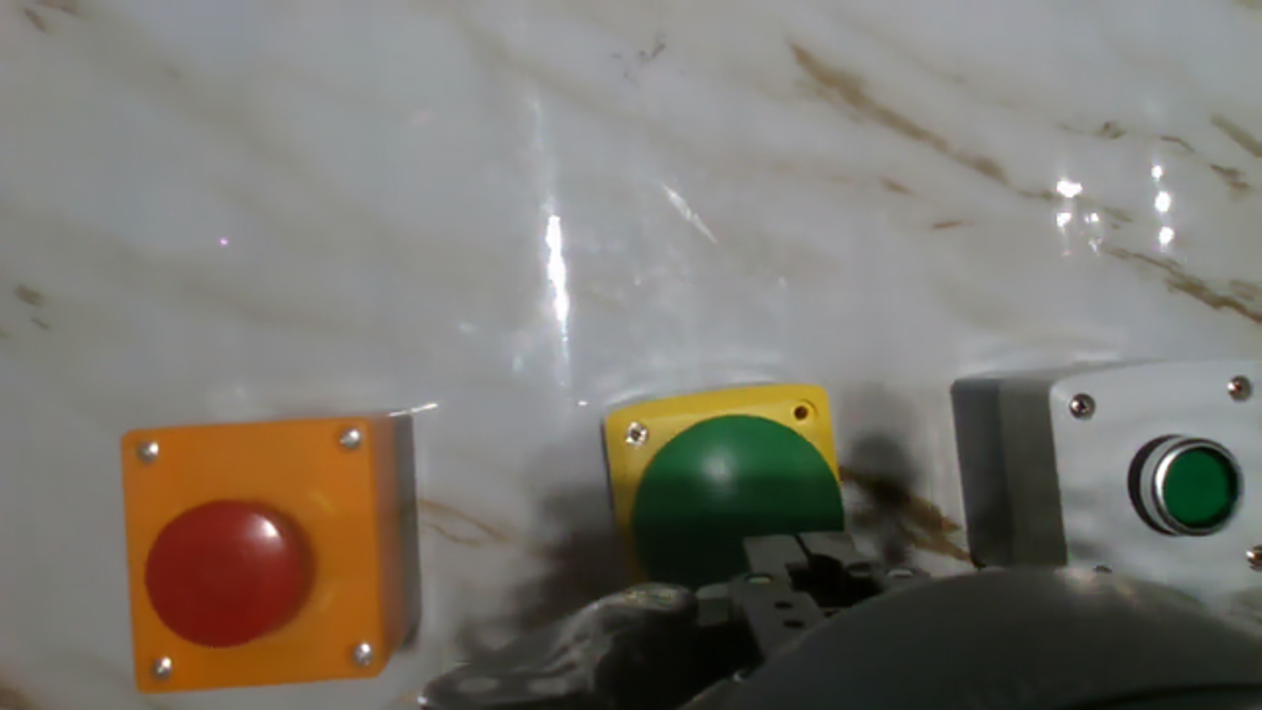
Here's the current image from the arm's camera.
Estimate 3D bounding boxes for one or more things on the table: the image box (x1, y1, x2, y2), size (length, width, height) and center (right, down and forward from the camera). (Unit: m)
- orange box red button: [122, 416, 412, 692], [0.076, 0.074, 0.087], [-0.110, 0.059, 0.286] m

